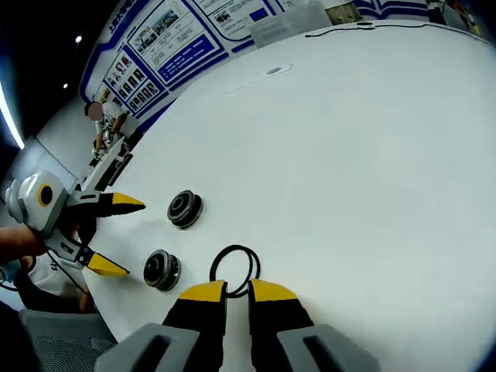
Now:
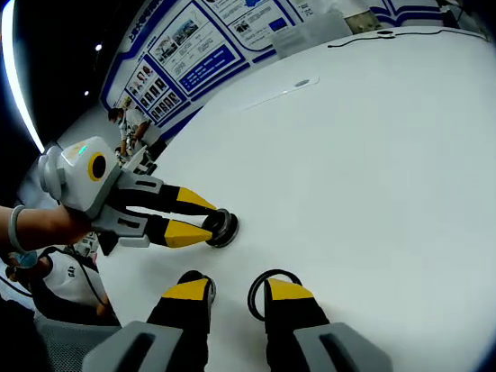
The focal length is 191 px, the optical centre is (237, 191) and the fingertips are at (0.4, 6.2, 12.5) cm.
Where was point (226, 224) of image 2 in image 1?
[189, 205]
